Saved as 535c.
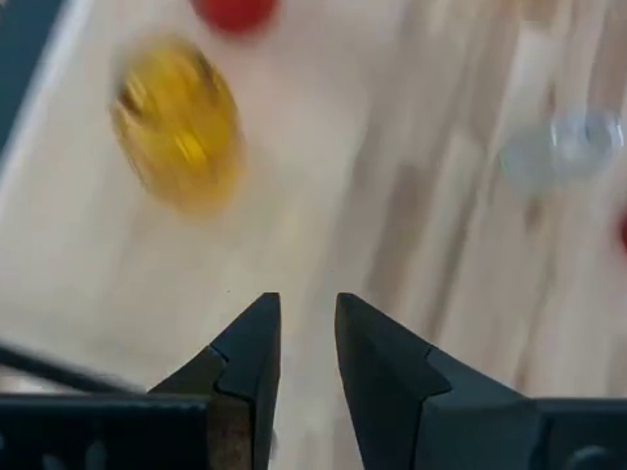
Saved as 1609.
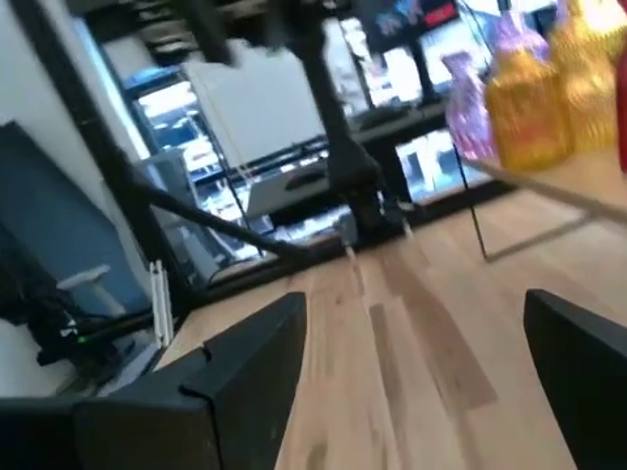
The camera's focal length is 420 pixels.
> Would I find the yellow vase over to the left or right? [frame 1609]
right
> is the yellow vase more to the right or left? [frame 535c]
left
